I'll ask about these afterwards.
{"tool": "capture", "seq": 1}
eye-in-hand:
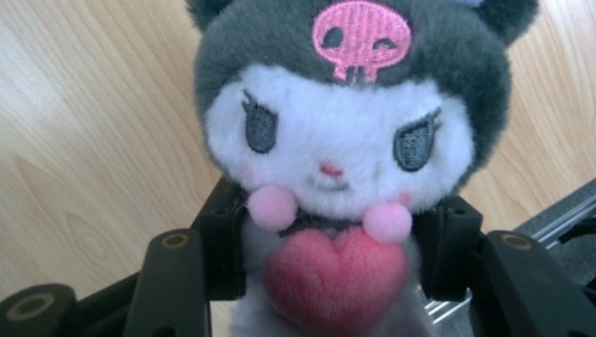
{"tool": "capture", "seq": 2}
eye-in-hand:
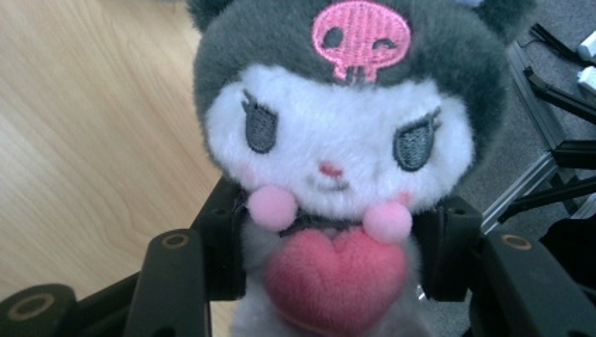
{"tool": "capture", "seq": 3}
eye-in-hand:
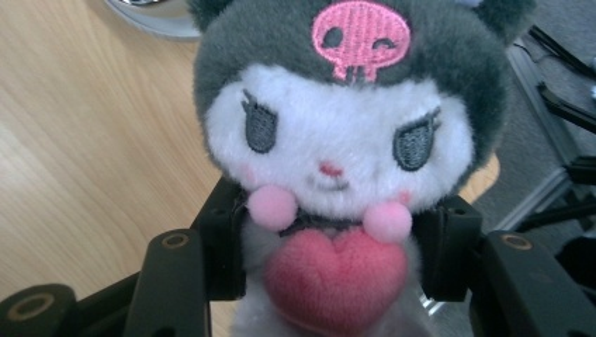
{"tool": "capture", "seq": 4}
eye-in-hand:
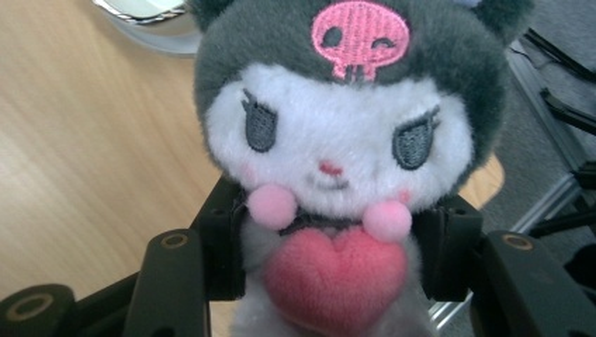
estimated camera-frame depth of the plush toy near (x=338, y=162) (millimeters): 67
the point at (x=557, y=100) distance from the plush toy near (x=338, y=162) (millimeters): 1416
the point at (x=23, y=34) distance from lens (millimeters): 273
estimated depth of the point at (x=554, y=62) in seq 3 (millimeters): 1150
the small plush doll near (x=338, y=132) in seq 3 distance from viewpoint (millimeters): 65
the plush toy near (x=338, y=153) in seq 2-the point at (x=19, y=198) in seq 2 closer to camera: plush toy near (x=338, y=153) in seq 2
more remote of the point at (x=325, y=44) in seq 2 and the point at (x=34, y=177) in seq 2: point at (x=34, y=177) in seq 2
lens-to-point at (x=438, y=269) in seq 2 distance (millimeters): 75
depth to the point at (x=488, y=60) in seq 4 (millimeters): 62
